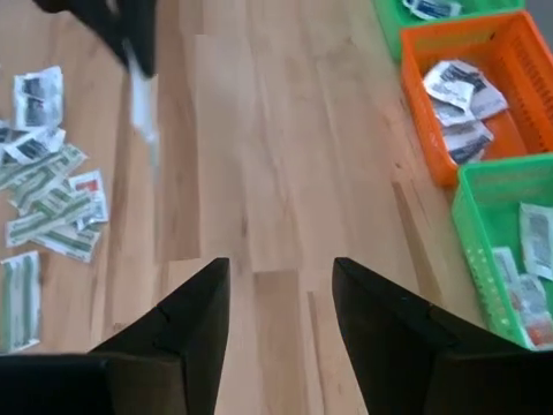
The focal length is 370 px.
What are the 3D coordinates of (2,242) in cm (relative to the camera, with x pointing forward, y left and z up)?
(33.9, 26.3, -3.4)

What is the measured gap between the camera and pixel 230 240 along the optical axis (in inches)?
13.08

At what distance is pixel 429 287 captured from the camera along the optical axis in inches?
12.12

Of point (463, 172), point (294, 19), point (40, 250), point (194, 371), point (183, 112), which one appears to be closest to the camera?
point (194, 371)

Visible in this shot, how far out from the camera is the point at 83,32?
17.82 inches

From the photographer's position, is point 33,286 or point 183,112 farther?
point 183,112

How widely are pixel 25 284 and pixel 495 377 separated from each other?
0.377m

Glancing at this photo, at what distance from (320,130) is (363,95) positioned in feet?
0.203

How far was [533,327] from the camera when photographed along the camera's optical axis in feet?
0.916

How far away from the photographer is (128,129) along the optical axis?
387mm

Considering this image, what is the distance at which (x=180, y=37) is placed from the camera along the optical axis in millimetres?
439

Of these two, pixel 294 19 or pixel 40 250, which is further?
pixel 294 19

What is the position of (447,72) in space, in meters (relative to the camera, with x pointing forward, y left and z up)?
(0.369, -0.164, 0.130)

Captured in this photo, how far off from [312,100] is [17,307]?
341 mm

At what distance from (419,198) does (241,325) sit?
19.1 centimetres

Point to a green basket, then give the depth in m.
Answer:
[544, 254], 0.305 m

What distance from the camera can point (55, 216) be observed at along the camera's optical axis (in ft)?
1.132

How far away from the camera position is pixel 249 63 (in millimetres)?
416

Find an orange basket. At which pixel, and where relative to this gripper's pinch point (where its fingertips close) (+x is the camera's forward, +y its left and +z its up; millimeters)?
[486,92], offset (259, -197, 128)
